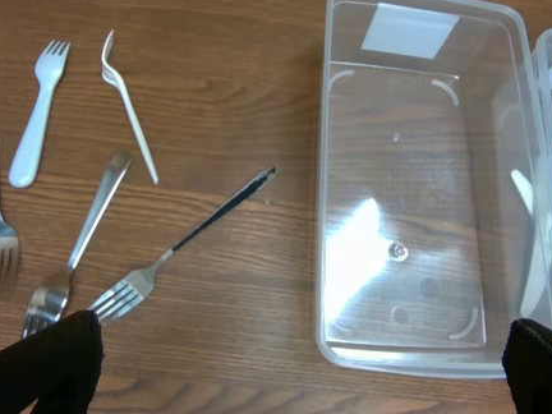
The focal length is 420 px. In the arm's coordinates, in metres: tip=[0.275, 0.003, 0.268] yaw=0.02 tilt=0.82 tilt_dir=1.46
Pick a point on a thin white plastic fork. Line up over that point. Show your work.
Thin white plastic fork: pixel (128, 107)
Spot straight below the gripper: (258, 336)
Error right in the image ≈ -0.137 m
Error up in the image ≈ 0.208 m
Image right, in the arm's axes = (cos(yaw), sin(yaw)) = (cos(0.02), sin(0.02)) = (1.000, 0.020)
Image up, in the arm's axes = (-sin(yaw), cos(yaw)) = (-0.020, 1.000)
Move = error right × image right + error up × image up = -0.137 × (1.000, 0.020) + 0.208 × (-0.020, 1.000) = (-0.141, 0.205) m
Goal = tip + move = (0.275, 0.003) + (-0.141, 0.205) = (0.134, 0.208) m
Length of the move = √((-0.141)² + 0.205²) = 0.249 m
Lined up already (within 0.02 m)? 0.249 ≥ 0.02, so no
